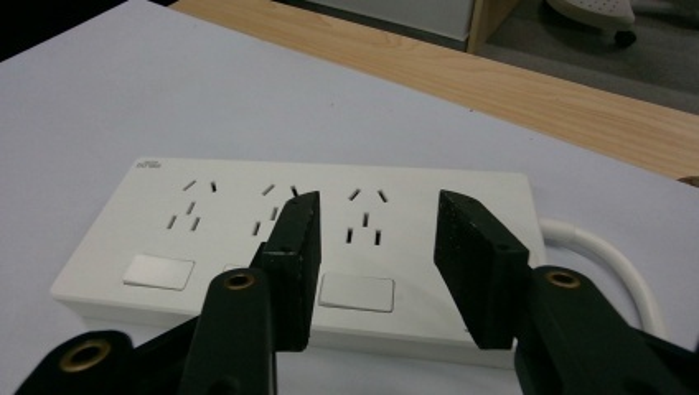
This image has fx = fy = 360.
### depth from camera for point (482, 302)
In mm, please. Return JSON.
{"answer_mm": 76}

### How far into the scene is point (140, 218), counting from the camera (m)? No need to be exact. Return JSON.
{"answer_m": 0.18}

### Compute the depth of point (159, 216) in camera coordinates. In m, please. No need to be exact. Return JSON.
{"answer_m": 0.18}

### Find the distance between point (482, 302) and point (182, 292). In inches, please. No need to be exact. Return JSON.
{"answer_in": 5}

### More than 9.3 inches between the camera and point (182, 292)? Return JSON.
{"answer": false}

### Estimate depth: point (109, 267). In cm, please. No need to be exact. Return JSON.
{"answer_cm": 16}

